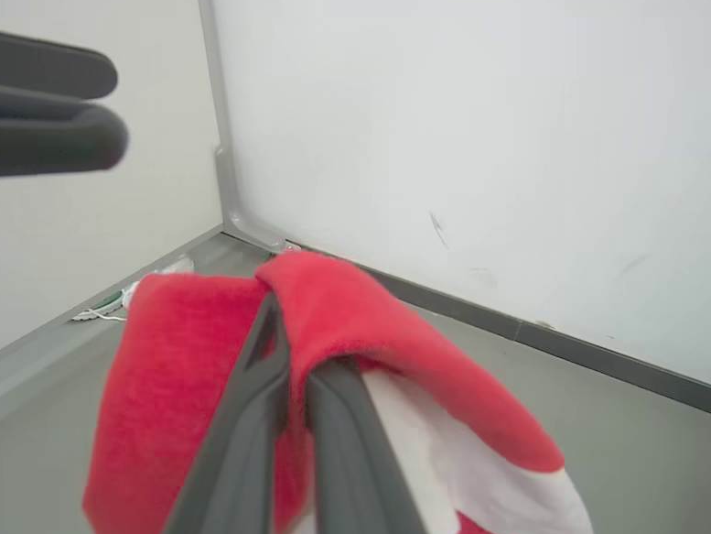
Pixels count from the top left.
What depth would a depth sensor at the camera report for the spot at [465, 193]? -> About 73.0cm
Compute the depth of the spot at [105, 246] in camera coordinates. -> About 72.5cm
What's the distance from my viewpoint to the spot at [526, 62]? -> About 60.4cm
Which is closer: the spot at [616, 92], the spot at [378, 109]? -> The spot at [616, 92]
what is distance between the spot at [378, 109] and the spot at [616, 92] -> About 30.4cm
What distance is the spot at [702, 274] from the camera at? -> About 62.9cm
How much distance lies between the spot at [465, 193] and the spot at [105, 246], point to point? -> About 59.6cm
